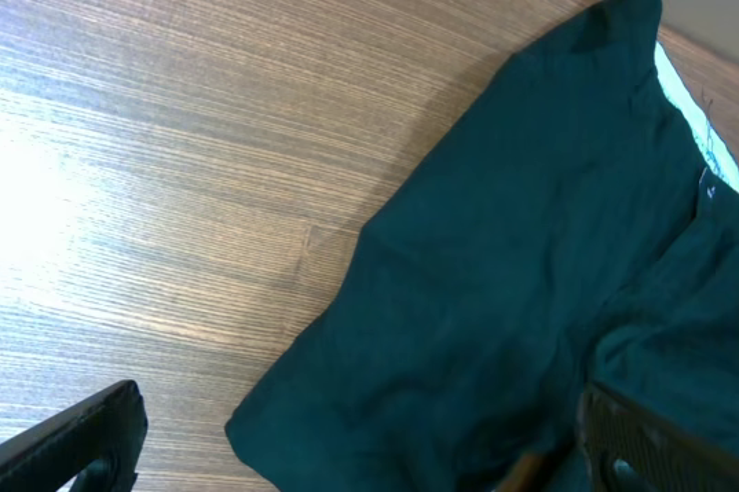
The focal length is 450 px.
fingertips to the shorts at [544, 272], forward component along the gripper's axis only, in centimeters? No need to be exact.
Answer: That'd be 25 centimeters.
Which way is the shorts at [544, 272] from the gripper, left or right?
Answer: It's right for the shorts at [544, 272].
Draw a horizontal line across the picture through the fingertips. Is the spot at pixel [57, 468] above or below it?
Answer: In the picture, the spot at pixel [57, 468] is below the fingertips.
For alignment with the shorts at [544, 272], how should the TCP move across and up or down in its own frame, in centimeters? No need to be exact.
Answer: It's 15 centimeters to the right and 11 centimeters down in the gripper's frame.
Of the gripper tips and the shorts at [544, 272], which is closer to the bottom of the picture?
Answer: The gripper tips are closer to the bottom edge than the shorts at [544, 272].
